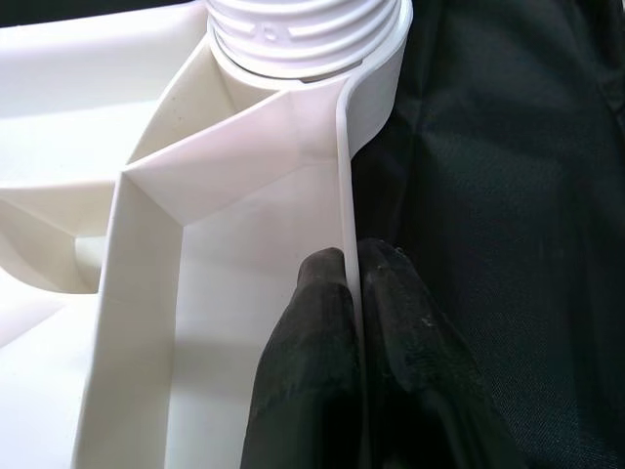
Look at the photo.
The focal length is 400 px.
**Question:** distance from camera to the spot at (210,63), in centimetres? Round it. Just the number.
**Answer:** 14

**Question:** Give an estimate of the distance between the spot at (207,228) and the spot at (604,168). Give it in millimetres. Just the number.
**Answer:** 137

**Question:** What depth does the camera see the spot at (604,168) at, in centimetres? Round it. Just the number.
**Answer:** 13

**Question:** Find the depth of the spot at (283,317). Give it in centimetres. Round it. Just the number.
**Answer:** 7

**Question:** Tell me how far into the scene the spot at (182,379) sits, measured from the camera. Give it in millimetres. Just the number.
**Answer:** 128

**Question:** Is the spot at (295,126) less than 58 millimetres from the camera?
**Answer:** Nope.

